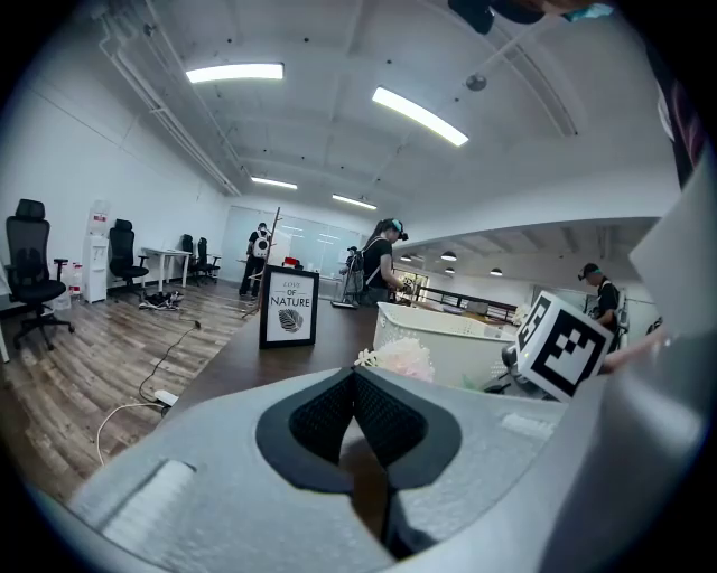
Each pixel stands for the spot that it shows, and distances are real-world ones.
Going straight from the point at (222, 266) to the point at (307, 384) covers 18.9 ft.
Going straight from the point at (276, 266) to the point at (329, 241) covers 15.9 ft.
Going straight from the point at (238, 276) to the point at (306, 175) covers 11.7 ft.
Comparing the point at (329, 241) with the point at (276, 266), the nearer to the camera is the point at (276, 266).
